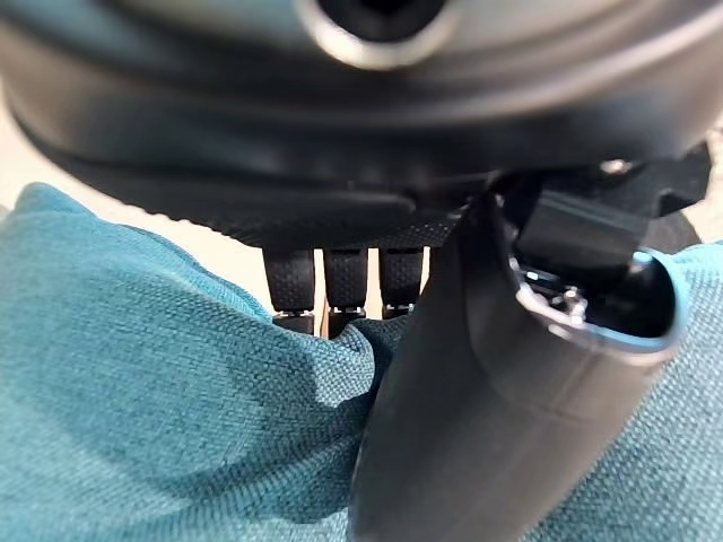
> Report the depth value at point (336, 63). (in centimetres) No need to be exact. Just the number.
4
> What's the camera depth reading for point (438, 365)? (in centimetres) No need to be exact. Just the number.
7
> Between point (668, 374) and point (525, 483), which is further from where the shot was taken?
point (668, 374)
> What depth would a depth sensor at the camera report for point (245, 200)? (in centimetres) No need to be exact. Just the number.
6
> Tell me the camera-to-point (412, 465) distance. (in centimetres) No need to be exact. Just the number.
8
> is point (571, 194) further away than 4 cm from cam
Yes.
